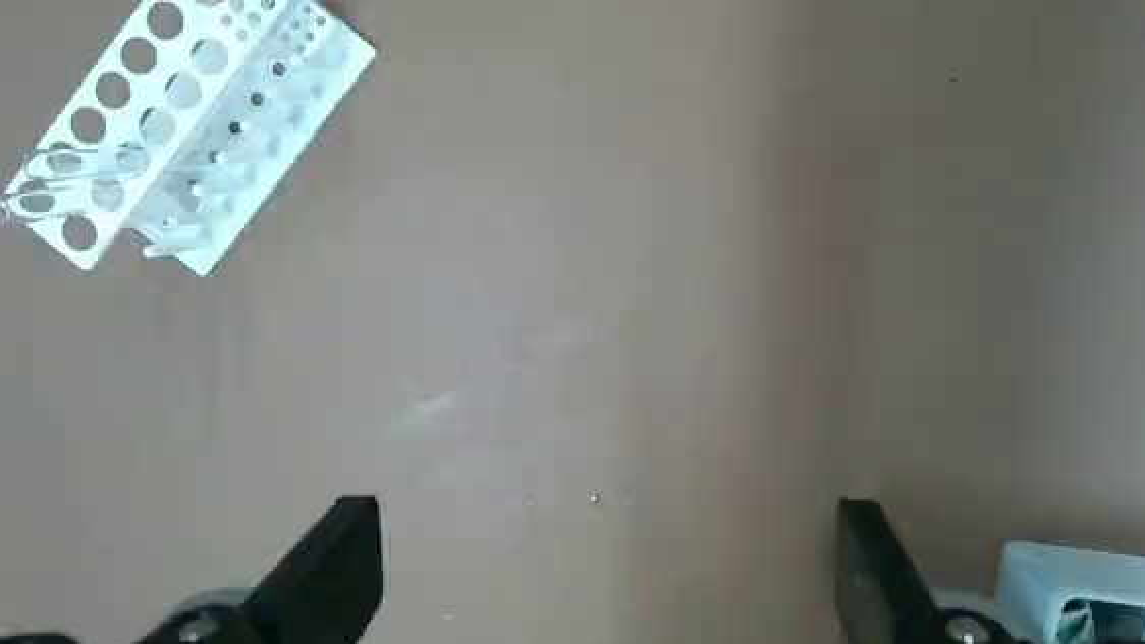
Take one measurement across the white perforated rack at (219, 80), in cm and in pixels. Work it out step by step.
True size: about 14.1 cm
Edge pixels: (97, 61), (269, 192)
Size in the image = sqrt((269 - 97)^2 + (192 - 61)^2) = 216 px
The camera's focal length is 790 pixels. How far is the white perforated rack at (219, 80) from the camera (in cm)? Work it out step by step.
Depth = focal length * true size / size in the image = 790 * 14.1 / 216 = 51.6 cm
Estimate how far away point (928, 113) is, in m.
0.592
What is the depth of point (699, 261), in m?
0.607
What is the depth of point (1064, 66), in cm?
58.7
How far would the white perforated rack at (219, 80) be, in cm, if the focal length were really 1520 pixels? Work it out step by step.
Depth = focal length * true size / size in the image = 1520 * 14.1 / 216 = 99.2 cm
